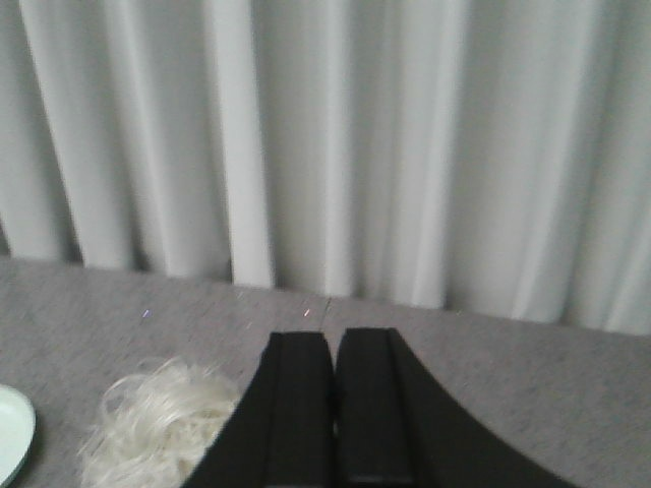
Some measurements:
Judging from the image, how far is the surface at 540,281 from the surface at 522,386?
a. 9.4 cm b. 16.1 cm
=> b
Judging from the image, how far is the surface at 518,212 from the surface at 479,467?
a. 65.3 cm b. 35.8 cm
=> a
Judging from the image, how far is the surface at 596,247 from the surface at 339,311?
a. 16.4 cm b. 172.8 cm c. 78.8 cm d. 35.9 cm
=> d
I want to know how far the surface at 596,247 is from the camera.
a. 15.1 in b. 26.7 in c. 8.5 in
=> b
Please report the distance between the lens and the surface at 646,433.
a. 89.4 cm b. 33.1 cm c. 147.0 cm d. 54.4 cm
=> d
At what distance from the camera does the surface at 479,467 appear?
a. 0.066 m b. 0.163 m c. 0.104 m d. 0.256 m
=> a
